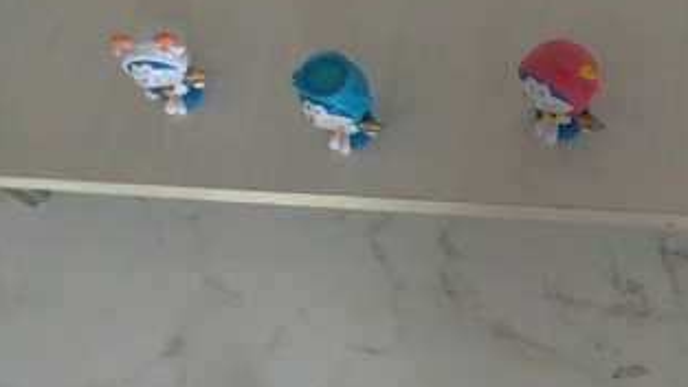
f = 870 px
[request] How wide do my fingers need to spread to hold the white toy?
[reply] 29 mm
